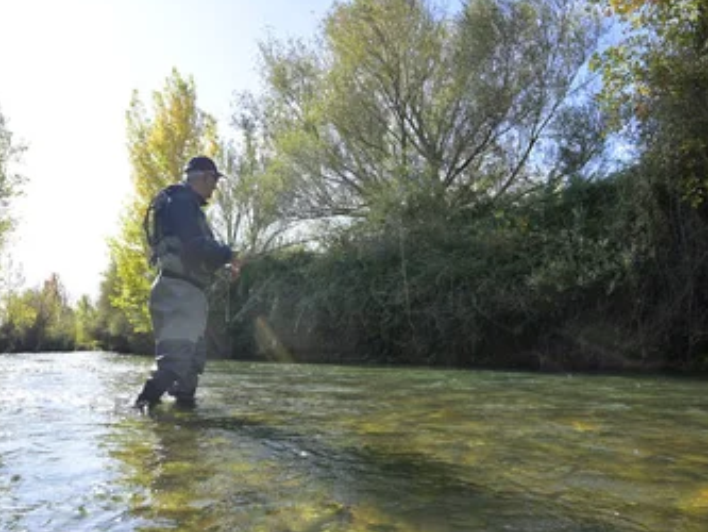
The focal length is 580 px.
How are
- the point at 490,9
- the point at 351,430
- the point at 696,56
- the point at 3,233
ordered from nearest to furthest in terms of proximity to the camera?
the point at 351,430, the point at 696,56, the point at 490,9, the point at 3,233

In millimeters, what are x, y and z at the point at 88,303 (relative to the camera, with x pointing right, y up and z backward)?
(-16329, -2295, -34039)

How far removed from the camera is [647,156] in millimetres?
10604

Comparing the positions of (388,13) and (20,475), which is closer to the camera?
(20,475)

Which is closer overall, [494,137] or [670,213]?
[670,213]

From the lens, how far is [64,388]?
6.92 metres

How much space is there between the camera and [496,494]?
7.99ft

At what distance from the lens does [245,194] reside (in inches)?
775

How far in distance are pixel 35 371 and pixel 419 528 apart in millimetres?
10816

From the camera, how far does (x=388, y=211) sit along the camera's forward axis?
48.9ft

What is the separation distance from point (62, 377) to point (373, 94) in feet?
38.8

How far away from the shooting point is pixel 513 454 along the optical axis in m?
3.22

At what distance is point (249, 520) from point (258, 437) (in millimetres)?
1668

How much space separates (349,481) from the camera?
8.56ft

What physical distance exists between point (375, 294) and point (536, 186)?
15.9ft

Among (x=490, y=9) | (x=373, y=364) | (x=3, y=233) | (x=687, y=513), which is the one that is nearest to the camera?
(x=687, y=513)

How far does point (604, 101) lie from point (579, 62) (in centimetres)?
628

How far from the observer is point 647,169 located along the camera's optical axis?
10.6 m

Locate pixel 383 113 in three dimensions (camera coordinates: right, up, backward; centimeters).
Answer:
(78, 431, -1737)

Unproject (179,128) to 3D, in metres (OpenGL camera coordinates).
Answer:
(-6.86, 5.26, -22.64)

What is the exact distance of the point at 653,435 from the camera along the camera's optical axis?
151 inches

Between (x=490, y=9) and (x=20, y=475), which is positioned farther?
(x=490, y=9)

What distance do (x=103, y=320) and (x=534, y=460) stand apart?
1198 inches
